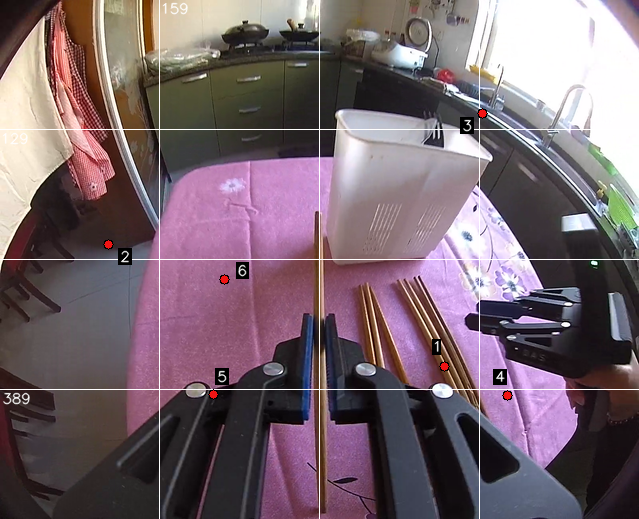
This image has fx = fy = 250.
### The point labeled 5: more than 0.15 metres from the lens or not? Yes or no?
no

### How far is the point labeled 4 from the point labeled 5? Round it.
roughly 0.30 metres

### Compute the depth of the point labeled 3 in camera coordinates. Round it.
Looks like 0.64 metres.

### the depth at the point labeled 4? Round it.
0.19 metres or so.

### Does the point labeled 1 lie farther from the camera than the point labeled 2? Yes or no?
no

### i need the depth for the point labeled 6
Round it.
Maybe 0.26 metres.

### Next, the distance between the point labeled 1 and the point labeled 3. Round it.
Roughly 0.94 metres.

